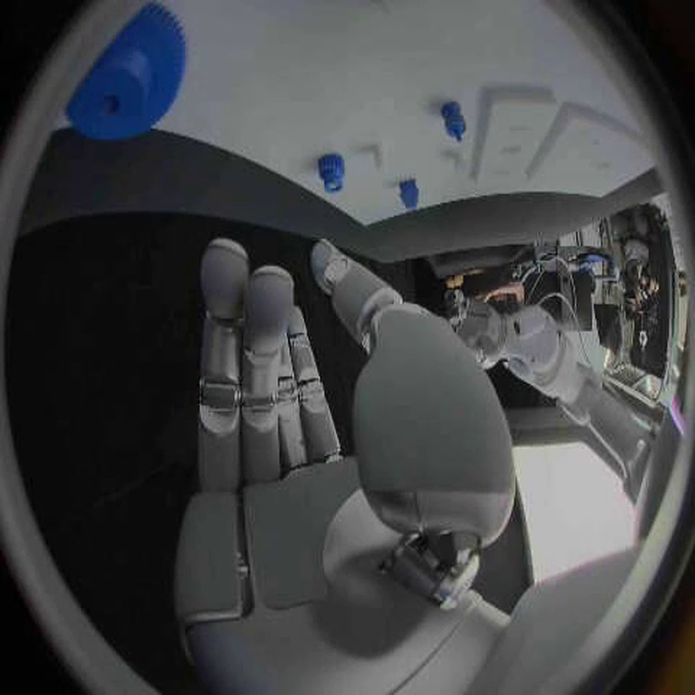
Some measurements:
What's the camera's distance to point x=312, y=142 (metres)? 0.111
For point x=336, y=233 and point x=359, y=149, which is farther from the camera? point x=336, y=233
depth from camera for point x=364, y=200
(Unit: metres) 0.211
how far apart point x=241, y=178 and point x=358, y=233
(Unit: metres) 0.249
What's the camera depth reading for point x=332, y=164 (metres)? 0.126
